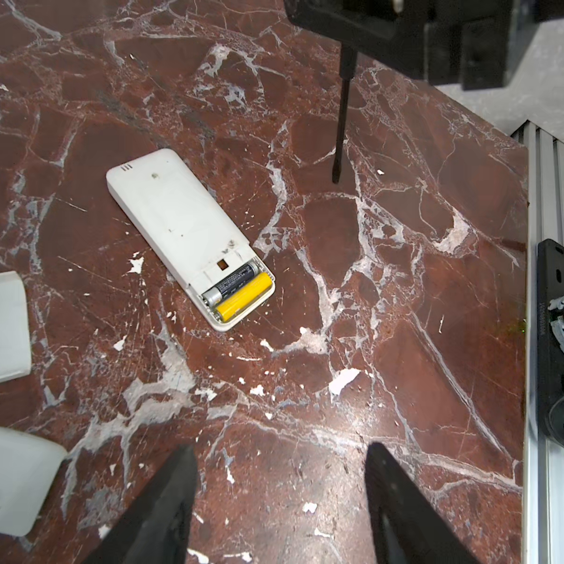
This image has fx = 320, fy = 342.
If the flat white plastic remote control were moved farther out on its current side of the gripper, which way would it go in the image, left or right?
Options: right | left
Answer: left
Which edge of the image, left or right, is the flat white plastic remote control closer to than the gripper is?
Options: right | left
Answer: left
